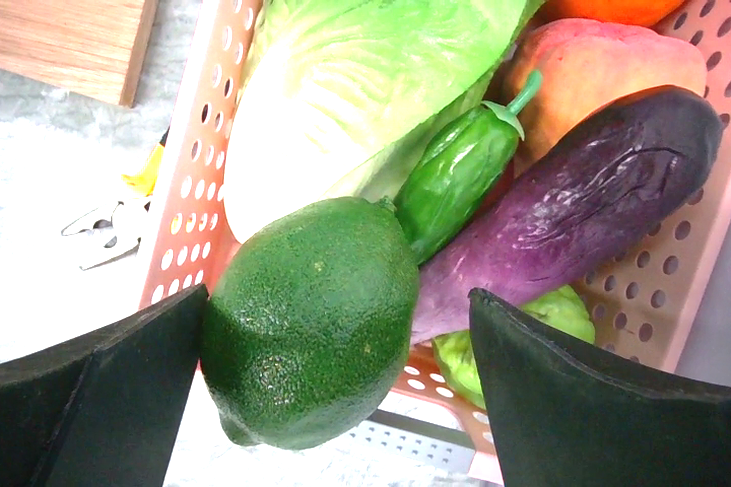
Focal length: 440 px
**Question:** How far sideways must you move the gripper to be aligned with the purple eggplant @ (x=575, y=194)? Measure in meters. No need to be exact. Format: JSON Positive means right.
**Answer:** {"right_m": 0.08}

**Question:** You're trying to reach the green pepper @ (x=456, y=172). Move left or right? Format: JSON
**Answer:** {"result": "right"}

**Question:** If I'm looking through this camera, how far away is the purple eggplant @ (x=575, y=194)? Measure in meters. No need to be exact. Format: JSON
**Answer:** {"result_m": 0.15}

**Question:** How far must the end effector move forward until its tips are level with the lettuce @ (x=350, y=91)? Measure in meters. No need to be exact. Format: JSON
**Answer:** {"result_m": 0.05}

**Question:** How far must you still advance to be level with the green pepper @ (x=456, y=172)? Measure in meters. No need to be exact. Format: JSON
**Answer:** {"result_m": 0.04}

